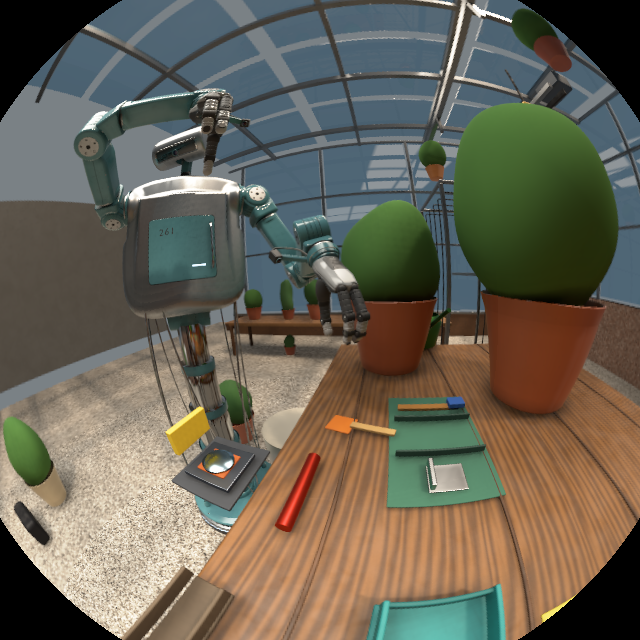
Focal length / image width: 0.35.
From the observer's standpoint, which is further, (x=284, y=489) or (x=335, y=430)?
(x=335, y=430)

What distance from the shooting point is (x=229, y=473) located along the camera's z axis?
0.271 meters

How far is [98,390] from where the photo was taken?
6.391ft

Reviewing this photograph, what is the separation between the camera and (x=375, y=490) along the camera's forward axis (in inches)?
9.94

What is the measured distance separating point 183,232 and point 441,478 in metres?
0.775

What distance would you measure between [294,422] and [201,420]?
100.8 cm

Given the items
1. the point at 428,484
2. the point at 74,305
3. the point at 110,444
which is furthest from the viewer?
the point at 74,305

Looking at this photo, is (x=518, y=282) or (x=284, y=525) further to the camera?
(x=518, y=282)

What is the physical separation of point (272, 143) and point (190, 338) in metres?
4.299

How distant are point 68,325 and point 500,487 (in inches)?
244.55

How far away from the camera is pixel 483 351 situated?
71.4 cm

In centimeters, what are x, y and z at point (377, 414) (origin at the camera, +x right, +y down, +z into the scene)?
(12.3, 20.2, 44.6)

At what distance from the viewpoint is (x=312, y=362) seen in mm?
3093

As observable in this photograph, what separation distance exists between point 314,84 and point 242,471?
3.576 metres

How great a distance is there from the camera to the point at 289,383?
8.148 ft

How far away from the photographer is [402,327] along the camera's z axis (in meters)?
0.549

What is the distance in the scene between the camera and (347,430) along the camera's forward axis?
39.6cm

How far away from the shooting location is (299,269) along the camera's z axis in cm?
61.3

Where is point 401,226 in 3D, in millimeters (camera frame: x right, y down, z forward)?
(195, -224, 488)

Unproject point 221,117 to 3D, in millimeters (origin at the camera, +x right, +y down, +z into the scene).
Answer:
(-115, -236, 171)

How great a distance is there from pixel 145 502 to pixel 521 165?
1.970 m

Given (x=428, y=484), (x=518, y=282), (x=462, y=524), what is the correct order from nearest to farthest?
(x=462, y=524) → (x=428, y=484) → (x=518, y=282)

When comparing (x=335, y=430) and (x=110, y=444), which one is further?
(x=110, y=444)
